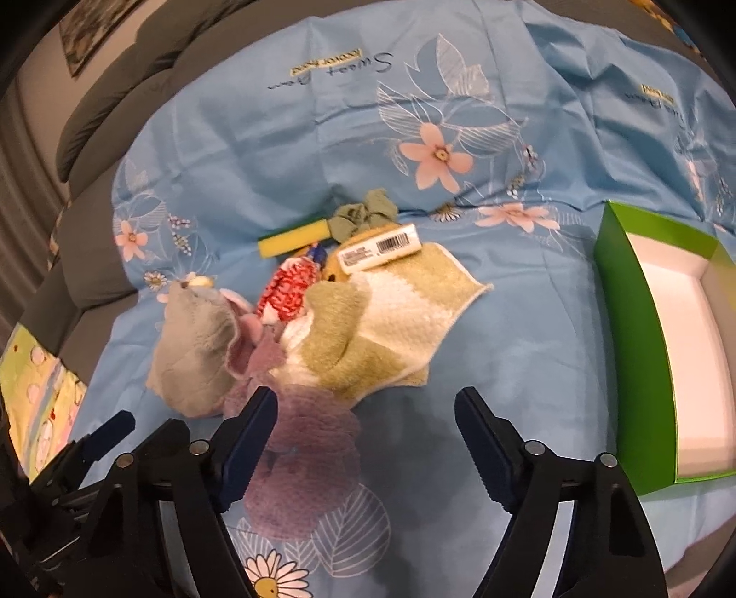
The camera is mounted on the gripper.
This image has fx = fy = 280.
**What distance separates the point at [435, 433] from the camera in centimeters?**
18.5cm

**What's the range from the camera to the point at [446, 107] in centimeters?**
26.7cm

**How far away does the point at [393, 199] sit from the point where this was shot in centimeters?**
35.6cm

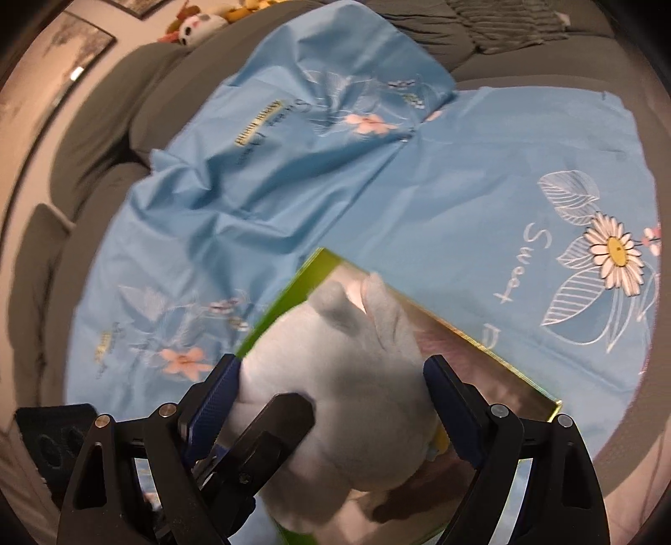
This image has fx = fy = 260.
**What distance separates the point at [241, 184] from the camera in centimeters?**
39.2cm

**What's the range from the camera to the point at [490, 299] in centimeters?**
19.8cm

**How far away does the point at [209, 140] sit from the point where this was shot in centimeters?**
35.1cm

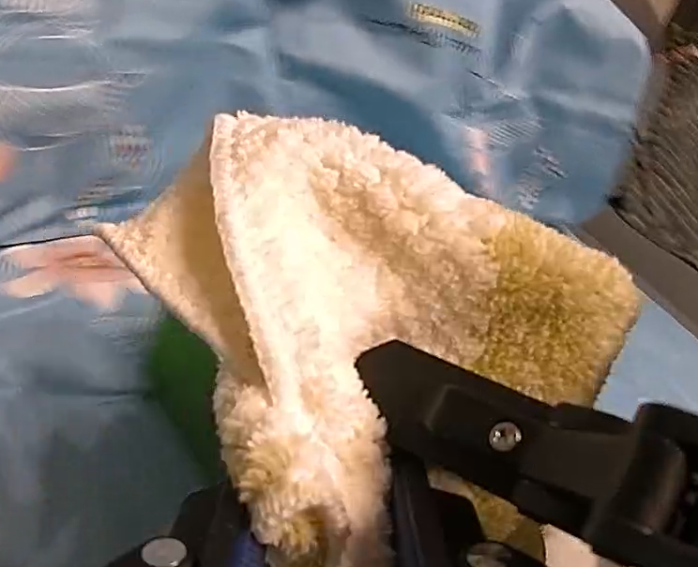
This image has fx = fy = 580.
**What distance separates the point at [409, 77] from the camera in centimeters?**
49.6cm

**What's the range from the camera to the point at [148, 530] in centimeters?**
23.4cm

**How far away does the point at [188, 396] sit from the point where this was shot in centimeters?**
26.8cm

